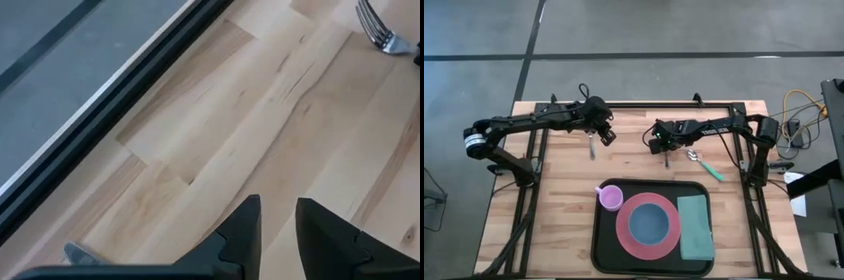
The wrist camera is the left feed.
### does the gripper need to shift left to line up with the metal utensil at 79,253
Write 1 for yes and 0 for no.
1

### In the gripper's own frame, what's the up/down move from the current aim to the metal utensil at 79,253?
Down by 10.2 cm

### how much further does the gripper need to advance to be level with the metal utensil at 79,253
9.7 cm

